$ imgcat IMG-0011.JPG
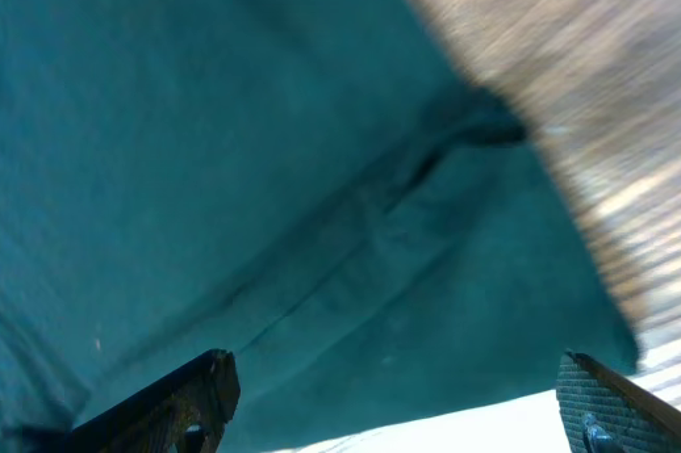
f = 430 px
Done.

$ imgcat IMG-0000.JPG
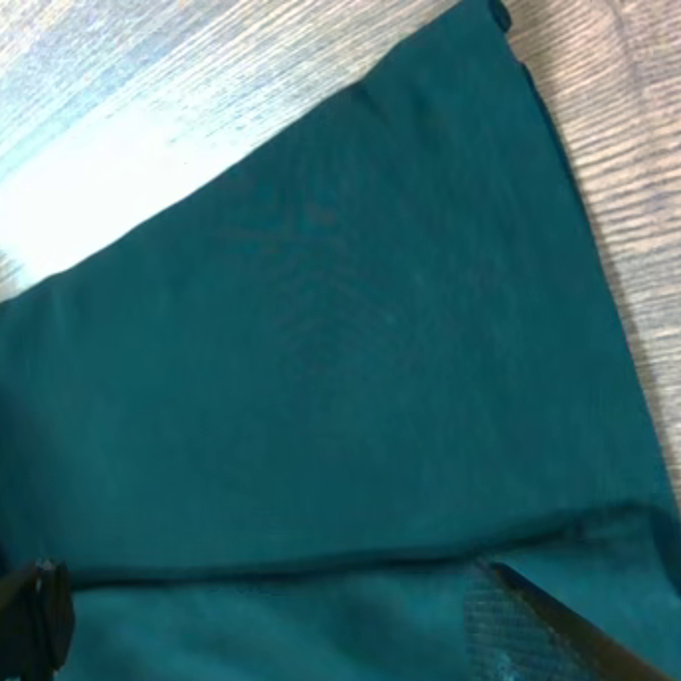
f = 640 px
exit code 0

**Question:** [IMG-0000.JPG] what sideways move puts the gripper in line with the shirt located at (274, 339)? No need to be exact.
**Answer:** Right by 2 mm.

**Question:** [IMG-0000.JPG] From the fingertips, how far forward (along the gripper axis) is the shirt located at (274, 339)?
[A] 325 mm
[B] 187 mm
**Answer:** [B] 187 mm

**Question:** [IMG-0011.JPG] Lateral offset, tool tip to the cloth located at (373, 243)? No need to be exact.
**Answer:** Left by 9 mm.

